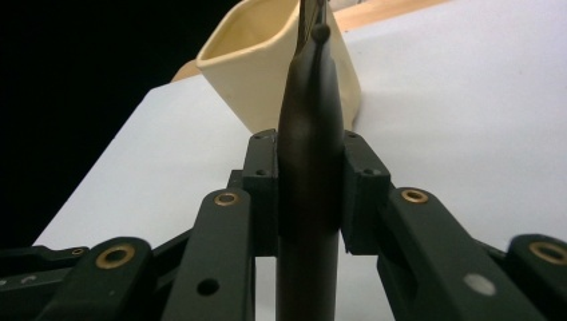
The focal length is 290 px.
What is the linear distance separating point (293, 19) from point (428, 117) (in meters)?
0.127

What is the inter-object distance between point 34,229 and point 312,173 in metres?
1.130

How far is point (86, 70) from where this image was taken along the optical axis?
1046 mm

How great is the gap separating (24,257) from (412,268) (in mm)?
164

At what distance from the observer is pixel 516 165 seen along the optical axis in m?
0.169

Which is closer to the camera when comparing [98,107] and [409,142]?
[409,142]

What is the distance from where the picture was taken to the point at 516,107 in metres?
0.191

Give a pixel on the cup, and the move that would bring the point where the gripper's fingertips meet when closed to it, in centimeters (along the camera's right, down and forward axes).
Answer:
(254, 60), offset (-2.6, -6.6, 6.2)

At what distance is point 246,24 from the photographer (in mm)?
241

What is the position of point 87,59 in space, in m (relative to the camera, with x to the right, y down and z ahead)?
(-0.713, -0.368, 1.052)

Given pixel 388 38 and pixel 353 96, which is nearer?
pixel 353 96

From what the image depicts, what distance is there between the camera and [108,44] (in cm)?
112.3

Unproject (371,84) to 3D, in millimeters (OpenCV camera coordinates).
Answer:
(83, -71, 274)

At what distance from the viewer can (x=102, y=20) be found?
43.52 inches

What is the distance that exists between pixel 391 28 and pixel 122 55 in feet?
3.889

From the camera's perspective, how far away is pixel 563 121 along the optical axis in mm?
171

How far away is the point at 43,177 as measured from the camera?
0.910m
